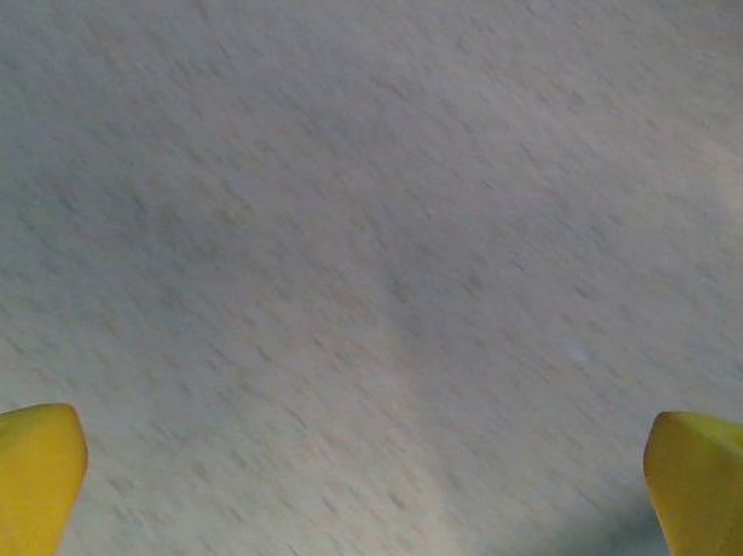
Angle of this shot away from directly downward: 24°
